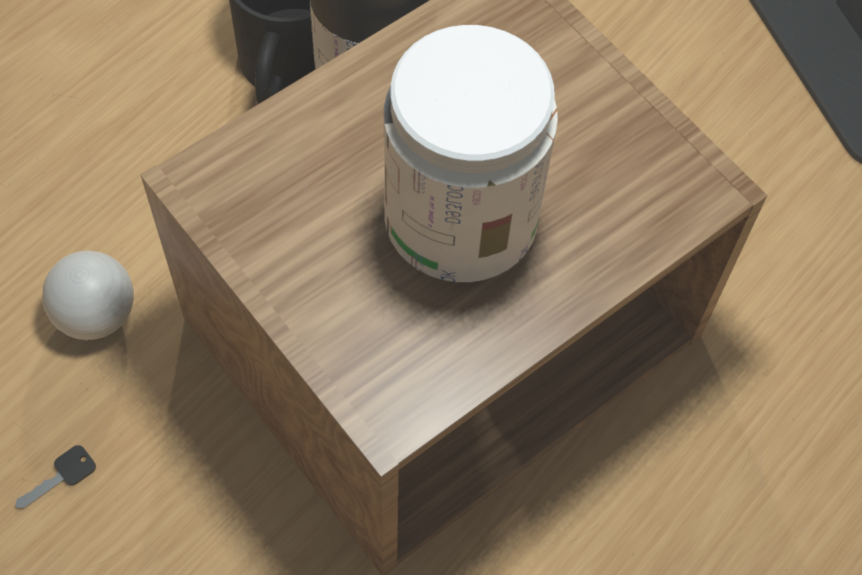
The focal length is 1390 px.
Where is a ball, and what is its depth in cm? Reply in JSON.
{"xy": [87, 295], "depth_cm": 85.4}
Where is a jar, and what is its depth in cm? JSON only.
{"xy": [467, 152], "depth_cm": 61.7}
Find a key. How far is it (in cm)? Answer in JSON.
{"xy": [65, 473], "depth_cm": 85.4}
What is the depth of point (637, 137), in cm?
76.6
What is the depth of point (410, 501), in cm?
84.4
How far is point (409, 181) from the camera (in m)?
0.648
